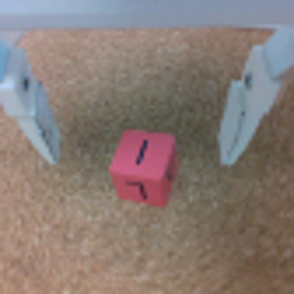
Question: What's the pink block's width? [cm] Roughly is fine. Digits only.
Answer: 4

